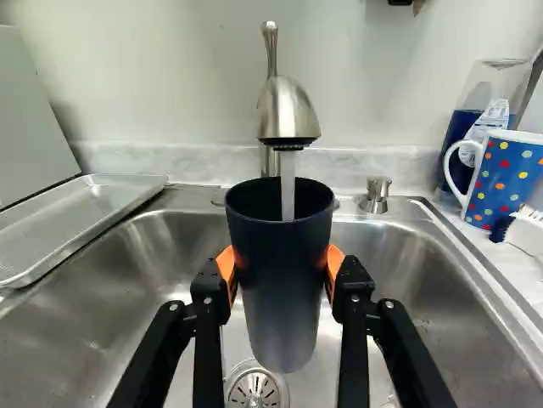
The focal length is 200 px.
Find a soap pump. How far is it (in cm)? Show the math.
Pixel: (374, 195)
Opposite edges: (372, 212), (377, 176)
Apparent size = √((377 − 372)² + (212 − 176)²) = 36 px
Real size ≈ 6.7 cm
Depth = focal length × real size / apparent size = 200 × 6.7 / 36 = 37.2 cm
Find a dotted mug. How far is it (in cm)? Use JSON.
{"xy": [506, 175], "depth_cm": 27.8}
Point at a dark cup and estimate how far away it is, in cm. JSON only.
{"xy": [280, 289], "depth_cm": 13.4}
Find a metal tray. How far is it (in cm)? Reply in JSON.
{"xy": [84, 216], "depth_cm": 39.1}
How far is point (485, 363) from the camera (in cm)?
20.9
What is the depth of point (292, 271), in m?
0.13
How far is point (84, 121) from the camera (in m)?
0.48
